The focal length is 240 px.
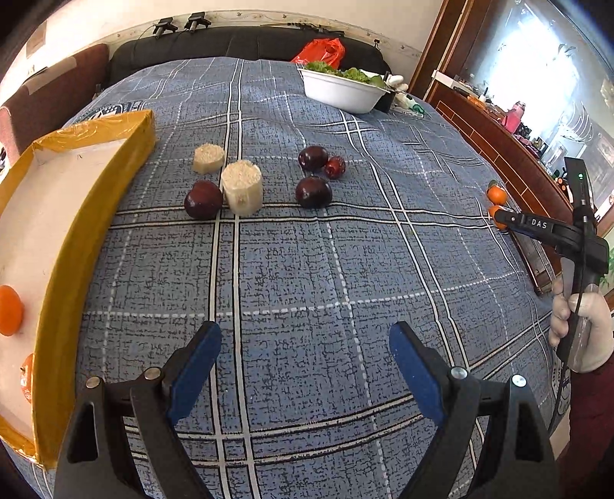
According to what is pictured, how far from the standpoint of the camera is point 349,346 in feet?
0.44

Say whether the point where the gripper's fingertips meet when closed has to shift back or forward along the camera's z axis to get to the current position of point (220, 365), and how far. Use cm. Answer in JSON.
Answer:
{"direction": "back", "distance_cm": 1.8}

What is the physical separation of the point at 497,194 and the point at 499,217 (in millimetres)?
87

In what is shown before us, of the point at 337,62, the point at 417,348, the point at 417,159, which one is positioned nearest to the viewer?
the point at 417,348

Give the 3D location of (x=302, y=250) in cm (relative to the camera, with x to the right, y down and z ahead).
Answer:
(-0.2, -0.5, 16.7)

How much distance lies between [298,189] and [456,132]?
0.52m

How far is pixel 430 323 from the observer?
0.15m

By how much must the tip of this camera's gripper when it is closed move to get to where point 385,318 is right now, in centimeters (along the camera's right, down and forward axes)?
(5.4, 0.6, 1.8)

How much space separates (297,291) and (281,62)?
25.12 inches

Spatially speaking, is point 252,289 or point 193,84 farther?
point 193,84

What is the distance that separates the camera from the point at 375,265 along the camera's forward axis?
17.3 cm

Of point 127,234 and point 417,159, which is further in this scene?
point 417,159

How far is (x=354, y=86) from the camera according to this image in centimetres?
25.5

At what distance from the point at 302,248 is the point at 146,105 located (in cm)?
33.3

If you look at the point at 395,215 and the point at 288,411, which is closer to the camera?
the point at 288,411

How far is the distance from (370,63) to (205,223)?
5.248 ft

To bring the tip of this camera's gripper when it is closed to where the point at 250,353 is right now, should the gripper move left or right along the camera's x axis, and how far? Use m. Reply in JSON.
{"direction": "left", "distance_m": 0.030}

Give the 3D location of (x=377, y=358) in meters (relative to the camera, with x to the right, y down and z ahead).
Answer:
(0.044, 0.062, 0.131)

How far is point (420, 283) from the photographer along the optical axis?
0.563 ft

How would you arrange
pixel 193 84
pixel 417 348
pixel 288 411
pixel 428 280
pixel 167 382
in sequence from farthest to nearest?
pixel 193 84 > pixel 428 280 > pixel 288 411 > pixel 417 348 > pixel 167 382

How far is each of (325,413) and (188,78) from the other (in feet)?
1.85

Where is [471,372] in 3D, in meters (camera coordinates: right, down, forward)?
(0.126, 0.087, 0.131)

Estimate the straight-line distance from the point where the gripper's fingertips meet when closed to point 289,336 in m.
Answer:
0.01

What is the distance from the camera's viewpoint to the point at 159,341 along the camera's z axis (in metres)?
0.11

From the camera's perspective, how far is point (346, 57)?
1045 mm

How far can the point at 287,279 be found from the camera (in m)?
0.15

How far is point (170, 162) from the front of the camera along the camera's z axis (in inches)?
7.60
